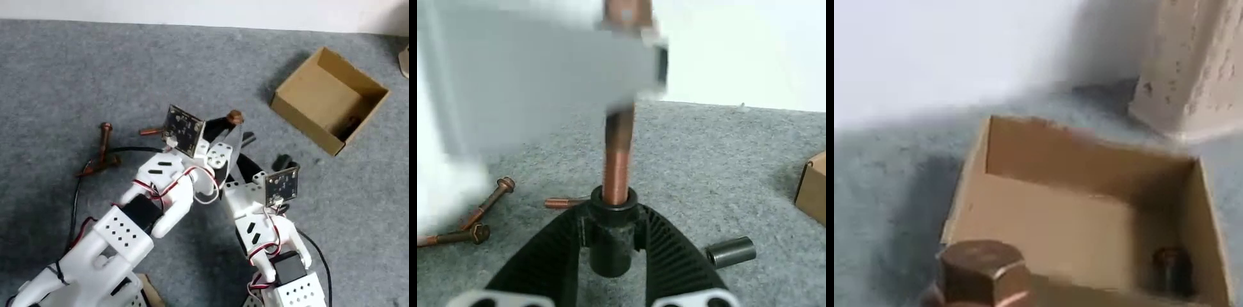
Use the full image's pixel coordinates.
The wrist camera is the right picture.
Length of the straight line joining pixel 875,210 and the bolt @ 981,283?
The actual distance between pixel 875,210 and the bolt @ 981,283 is close to 329 millimeters.
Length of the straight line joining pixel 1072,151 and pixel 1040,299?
The actual distance between pixel 1072,151 and pixel 1040,299 is close to 153 millimeters.
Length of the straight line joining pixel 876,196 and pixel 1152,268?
The actual distance between pixel 876,196 and pixel 1152,268 is close to 189 millimeters.
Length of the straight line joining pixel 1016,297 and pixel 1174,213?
The actual distance between pixel 1016,297 and pixel 1174,213 is close to 372 millimeters.
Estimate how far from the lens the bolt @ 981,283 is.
The distance between the lens and the bolt @ 981,283 is 112 millimeters.
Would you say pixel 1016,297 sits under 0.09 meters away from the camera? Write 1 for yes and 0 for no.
0
